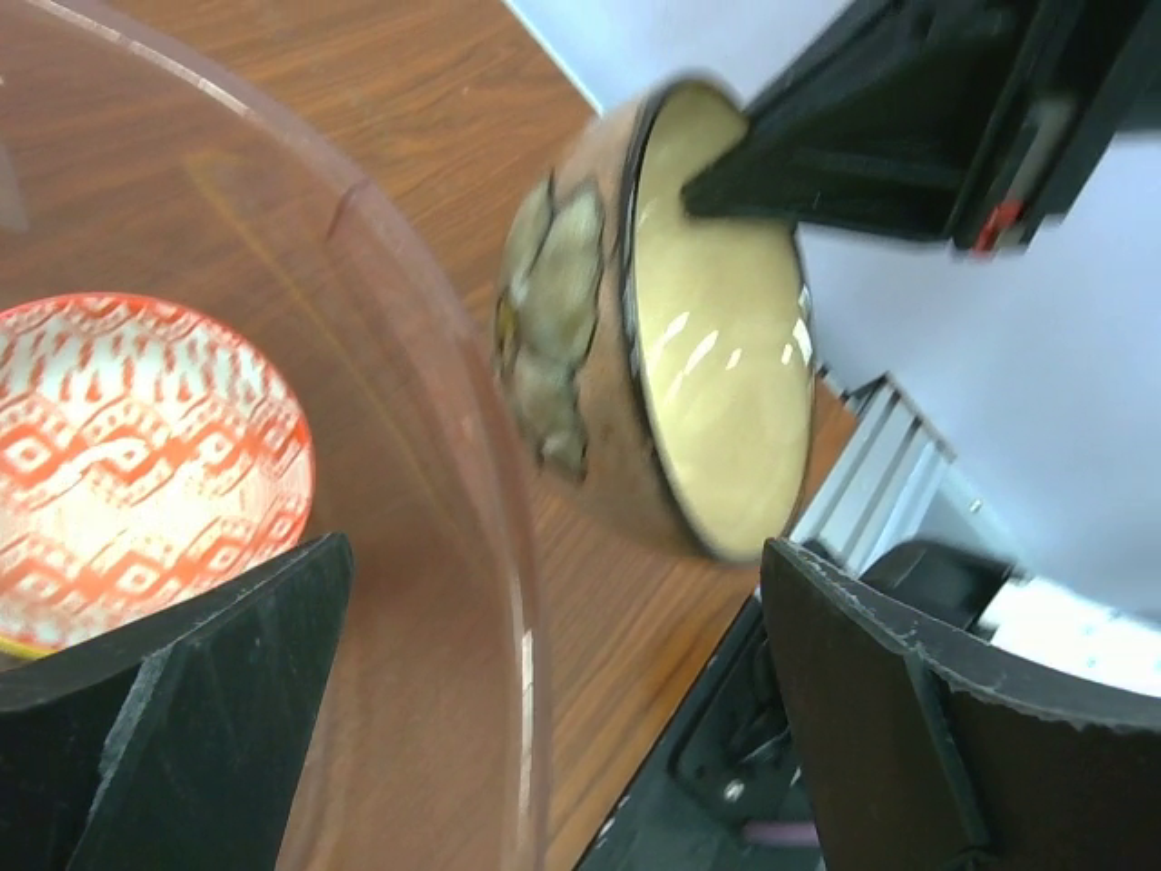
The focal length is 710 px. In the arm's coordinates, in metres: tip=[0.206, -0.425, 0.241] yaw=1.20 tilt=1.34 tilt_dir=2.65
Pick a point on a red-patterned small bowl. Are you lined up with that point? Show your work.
Red-patterned small bowl: at (158, 461)
Where the gripper would land, going straight down: (339, 687)
Error right in the image ~ -0.090 m
Error up in the image ~ 0.072 m
Image right, in the arm's axes = (cos(yaw), sin(yaw)) = (cos(1.20), sin(1.20)) = (0.362, 0.932)
Image up, in the arm's axes = (-sin(yaw), cos(yaw)) = (-0.932, 0.362)
Move = error right * image right + error up * image up = -0.090 * (0.362, 0.932) + 0.072 * (-0.932, 0.362) = (-0.100, -0.058) m
Goal = tip + move = (0.206, -0.425) + (-0.100, -0.058) = (0.106, -0.483) m
Length of the move = sqrt((-0.100)**2 + (-0.058)**2) = 0.116 m
Lined up (within 0.02 m)? 0.116 >= 0.02, so no
